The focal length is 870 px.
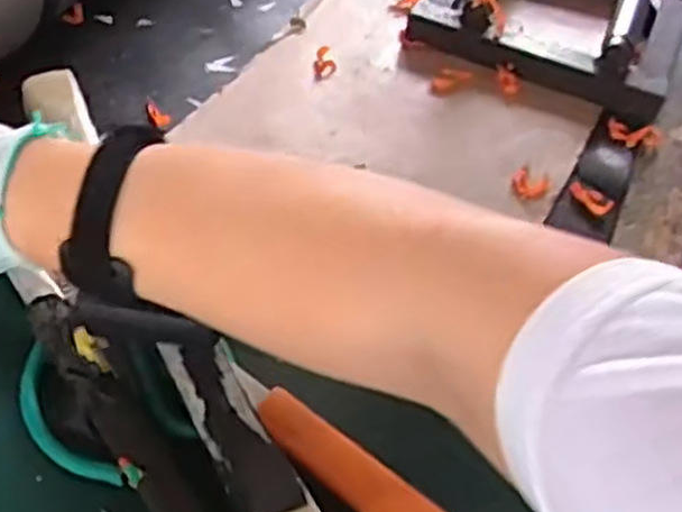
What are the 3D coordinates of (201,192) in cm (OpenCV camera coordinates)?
(-5.2, -2.3, 31.5)

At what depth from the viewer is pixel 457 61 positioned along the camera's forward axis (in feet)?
2.306

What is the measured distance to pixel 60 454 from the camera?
0.410m

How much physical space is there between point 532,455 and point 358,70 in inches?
18.94

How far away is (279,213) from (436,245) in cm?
5.8

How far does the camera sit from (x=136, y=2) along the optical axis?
0.712 metres

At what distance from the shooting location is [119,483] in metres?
0.404

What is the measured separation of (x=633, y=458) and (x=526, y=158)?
17.15 inches

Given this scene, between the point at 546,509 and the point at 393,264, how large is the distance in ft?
0.286

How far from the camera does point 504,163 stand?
0.635 meters

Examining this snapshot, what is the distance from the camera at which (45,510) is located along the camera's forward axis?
15.48 inches

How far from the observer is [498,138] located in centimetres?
65.4

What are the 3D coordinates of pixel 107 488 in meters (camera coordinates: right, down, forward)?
(-0.113, 0.112, 0.403)

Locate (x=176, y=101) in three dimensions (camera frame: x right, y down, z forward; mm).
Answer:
(-122, -111, 628)

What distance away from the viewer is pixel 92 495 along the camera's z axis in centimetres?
40.0

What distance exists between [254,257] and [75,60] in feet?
1.340

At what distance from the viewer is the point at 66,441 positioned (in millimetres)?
413

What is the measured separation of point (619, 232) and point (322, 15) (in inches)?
11.66
